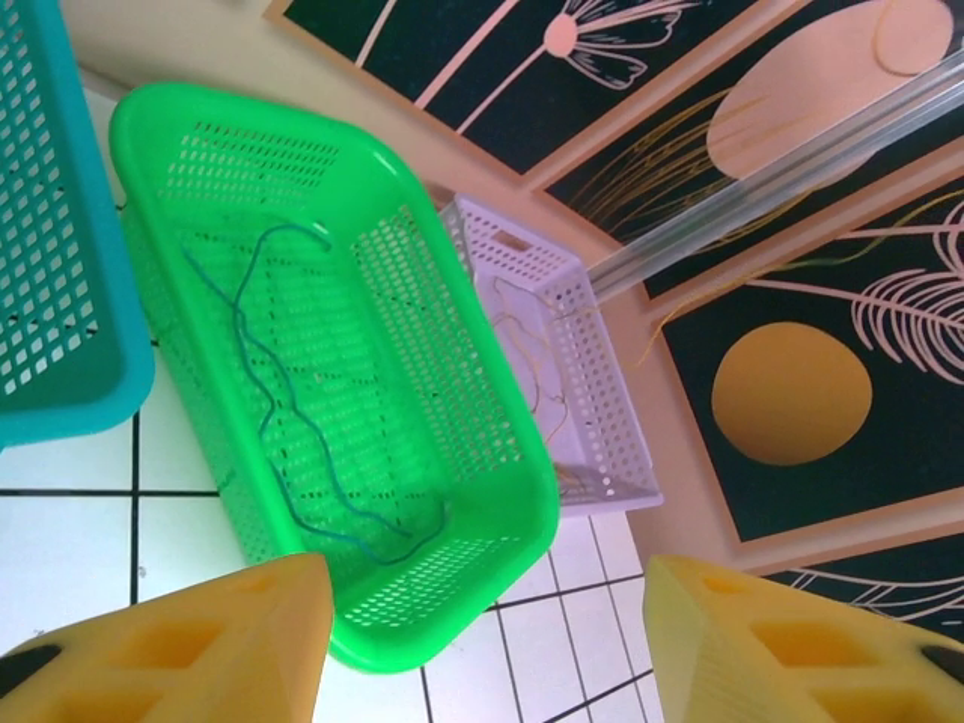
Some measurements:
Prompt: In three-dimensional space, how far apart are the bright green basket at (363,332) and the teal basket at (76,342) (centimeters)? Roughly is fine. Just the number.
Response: 27

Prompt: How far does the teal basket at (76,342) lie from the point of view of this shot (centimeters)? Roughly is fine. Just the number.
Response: 28

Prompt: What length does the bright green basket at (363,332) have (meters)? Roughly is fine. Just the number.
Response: 0.37

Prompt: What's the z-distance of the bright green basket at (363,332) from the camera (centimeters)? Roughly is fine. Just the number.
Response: 53

